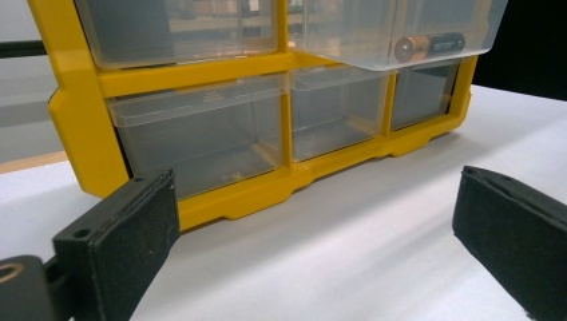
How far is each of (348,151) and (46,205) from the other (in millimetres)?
283

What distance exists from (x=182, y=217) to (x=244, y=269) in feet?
0.192

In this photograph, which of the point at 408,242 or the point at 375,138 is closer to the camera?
the point at 408,242

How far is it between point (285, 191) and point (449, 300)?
13.6 cm

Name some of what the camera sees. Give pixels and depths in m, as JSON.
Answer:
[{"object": "organizer", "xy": [166, 86], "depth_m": 0.173}, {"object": "battery", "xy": [428, 46], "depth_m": 0.168}]

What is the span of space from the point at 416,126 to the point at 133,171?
11.45 inches

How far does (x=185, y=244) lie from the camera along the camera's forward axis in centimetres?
21.4

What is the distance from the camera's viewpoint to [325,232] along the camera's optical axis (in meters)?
0.219

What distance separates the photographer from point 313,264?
0.630 ft

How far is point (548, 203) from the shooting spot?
0.064 meters

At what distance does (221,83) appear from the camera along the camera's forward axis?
0.191 meters

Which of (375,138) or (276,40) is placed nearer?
(276,40)

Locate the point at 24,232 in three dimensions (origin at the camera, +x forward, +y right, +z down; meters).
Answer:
(0.228, -0.204, 0.057)

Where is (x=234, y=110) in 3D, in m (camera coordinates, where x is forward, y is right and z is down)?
(0.211, -0.034, -0.036)

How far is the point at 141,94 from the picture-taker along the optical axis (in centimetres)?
16.9

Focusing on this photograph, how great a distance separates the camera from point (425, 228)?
21.7cm

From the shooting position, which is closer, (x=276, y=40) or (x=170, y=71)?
(x=170, y=71)

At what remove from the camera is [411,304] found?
0.536 ft
